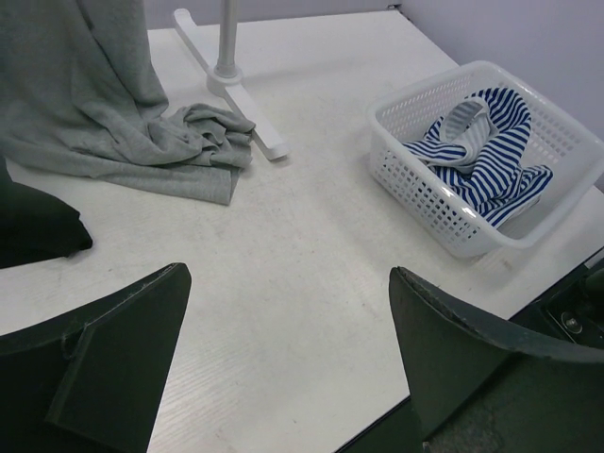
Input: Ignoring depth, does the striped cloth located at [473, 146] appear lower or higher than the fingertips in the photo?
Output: The striped cloth located at [473, 146] is higher in the photo.
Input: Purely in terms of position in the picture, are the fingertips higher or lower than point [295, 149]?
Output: The fingertips are lower in the picture.
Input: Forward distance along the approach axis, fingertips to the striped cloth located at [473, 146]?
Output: Approximately 32.1 centimetres.
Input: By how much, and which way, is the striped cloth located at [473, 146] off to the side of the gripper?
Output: 23.1 centimetres to the right or so.
